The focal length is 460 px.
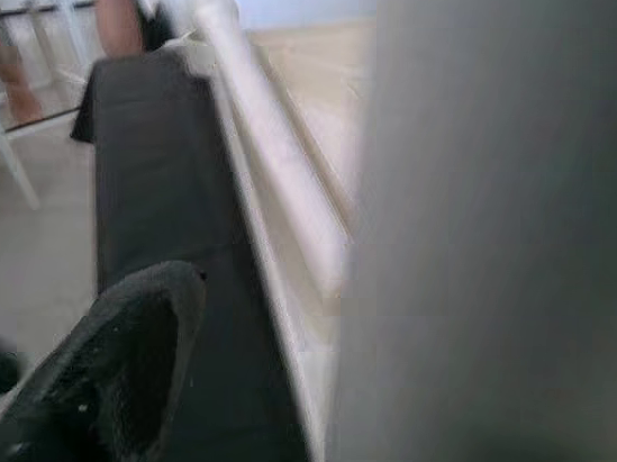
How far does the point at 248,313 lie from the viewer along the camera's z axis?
233mm

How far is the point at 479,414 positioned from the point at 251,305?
18.1 centimetres

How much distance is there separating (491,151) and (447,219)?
1.58 inches

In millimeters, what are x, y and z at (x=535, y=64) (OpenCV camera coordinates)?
(25, -19, 51)

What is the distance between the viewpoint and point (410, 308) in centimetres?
12.0

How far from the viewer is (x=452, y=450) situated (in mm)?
69

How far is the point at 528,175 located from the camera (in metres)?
0.06

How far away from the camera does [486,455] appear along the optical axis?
0.06m

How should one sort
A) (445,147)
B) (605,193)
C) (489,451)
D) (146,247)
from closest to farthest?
(605,193)
(489,451)
(445,147)
(146,247)

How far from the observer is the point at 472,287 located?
64 millimetres

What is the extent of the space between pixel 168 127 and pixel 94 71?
181 mm

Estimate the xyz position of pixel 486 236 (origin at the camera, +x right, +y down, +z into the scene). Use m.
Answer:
(0.023, 0.001, 0.061)

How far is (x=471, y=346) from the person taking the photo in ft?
0.22

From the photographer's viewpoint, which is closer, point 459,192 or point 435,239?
point 459,192

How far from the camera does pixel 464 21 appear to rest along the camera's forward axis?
0.271ft

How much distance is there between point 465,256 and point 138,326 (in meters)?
0.05

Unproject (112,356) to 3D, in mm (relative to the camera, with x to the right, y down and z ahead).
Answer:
(-29, 18, 67)

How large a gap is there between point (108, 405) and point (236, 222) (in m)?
0.23

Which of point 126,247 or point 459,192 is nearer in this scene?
point 459,192

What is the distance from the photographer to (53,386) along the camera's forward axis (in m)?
0.06

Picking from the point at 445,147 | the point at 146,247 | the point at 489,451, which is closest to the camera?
the point at 489,451

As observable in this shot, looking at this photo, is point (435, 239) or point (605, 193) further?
point (435, 239)
